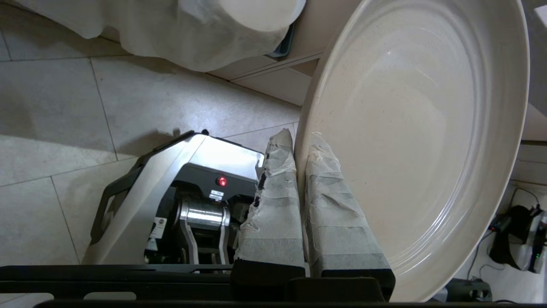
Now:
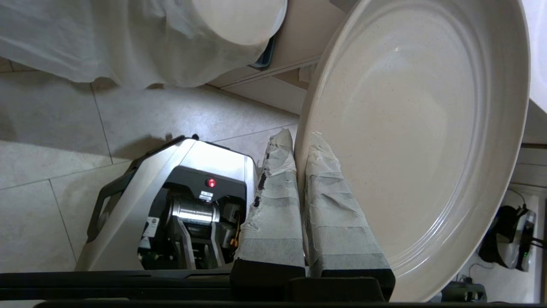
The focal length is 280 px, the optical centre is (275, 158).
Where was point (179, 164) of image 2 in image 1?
[189, 161]
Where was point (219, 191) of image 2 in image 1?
[229, 190]
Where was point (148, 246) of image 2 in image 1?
[154, 248]
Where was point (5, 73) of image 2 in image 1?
[3, 62]
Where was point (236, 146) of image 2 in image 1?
[246, 143]
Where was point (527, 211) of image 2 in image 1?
[541, 212]
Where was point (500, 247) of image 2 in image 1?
[512, 248]
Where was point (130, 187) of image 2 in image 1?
[136, 185]
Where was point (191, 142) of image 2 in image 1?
[201, 138]
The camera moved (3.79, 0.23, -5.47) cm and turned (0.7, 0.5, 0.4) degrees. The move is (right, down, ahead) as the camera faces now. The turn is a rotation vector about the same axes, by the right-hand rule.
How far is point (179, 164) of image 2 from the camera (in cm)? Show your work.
Match in image 1: (189, 161)
Lens distortion: small
With the camera's turn undone = (189, 161) rotated by (-0.7, -0.5, -0.4) degrees = (186, 165)
Disparity in x = 186 − 179 = 7 px, too small to triangulate
Depth ≈ 83.4 cm
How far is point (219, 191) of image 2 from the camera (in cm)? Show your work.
Match in image 1: (229, 190)
Lens distortion: small
With the camera's turn undone = (229, 190) rotated by (-0.7, -0.5, -0.4) degrees = (227, 194)
Disparity in x = 227 − 219 = 8 px, too small to triangulate
Depth ≈ 92.0 cm
